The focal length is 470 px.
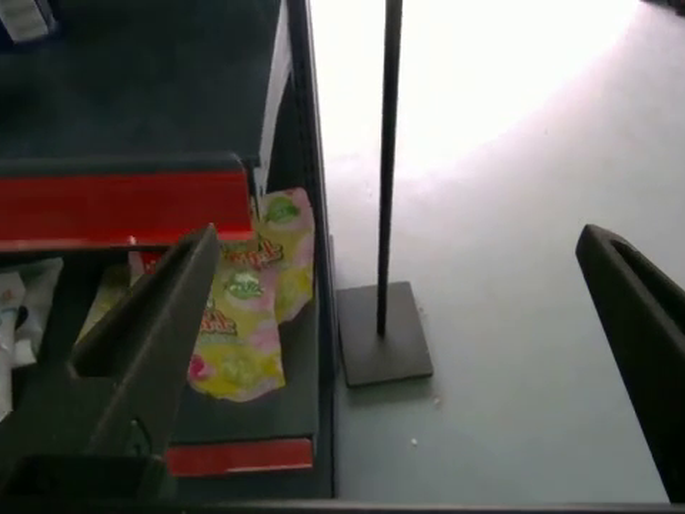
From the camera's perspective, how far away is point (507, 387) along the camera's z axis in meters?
1.173

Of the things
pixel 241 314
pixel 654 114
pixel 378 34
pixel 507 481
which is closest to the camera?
pixel 241 314

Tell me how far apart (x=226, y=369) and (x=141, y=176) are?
1.179 ft

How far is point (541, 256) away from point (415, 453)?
2.406 feet

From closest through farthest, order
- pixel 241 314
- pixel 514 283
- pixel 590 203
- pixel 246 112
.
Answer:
pixel 246 112, pixel 241 314, pixel 514 283, pixel 590 203

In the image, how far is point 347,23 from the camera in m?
2.278

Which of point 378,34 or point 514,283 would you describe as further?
point 378,34

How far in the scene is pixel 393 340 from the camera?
122.4 cm

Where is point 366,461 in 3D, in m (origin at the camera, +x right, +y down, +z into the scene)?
(0.056, 0.465, 1.072)

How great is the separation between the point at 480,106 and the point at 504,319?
1.022 metres

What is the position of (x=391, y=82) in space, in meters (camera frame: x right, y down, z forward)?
(0.077, -0.268, 0.723)

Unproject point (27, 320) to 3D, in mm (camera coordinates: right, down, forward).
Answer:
(-437, 89, 679)

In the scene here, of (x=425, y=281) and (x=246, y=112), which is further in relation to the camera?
(x=425, y=281)

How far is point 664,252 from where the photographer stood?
1467 millimetres

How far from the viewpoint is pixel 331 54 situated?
84.17 inches

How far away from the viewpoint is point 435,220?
154.9 cm

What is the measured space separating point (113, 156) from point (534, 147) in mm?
1775

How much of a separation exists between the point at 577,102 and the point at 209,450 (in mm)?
1995

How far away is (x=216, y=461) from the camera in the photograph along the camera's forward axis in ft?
1.954

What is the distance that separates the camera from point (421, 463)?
106.5cm

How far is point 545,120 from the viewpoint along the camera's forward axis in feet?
6.172

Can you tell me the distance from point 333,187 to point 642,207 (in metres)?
1.068

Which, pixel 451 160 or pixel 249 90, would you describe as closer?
pixel 249 90
